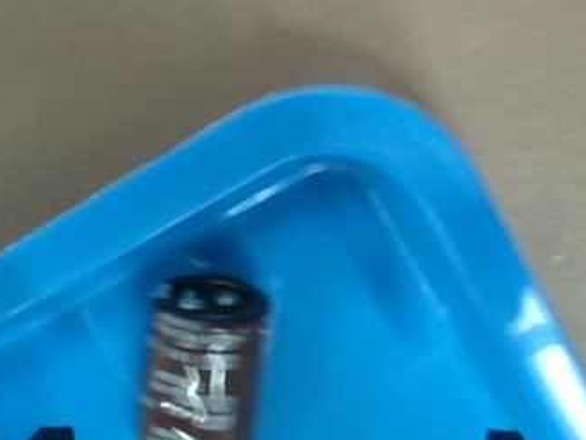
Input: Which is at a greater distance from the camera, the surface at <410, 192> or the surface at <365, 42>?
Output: The surface at <365, 42>.
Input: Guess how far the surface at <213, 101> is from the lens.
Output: Approximately 177 millimetres.
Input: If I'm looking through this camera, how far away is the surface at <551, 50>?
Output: Approximately 167 millimetres.
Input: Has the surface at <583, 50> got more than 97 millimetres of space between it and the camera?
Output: Yes.
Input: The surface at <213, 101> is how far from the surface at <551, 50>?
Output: Approximately 85 millimetres.
